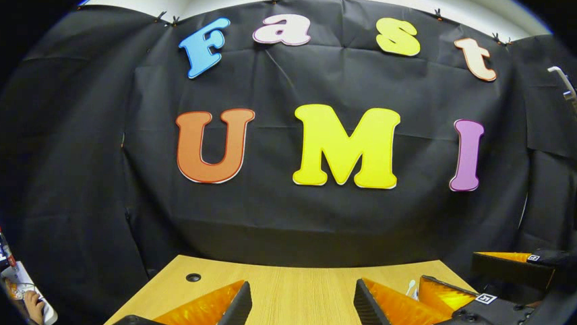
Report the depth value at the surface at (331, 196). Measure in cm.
48.4 centimeters
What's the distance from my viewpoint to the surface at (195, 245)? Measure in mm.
499 millimeters
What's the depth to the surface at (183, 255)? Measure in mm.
505 millimeters
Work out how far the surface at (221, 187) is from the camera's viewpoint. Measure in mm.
502 millimeters
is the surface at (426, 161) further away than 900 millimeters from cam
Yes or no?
no
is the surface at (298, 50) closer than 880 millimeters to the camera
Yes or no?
yes
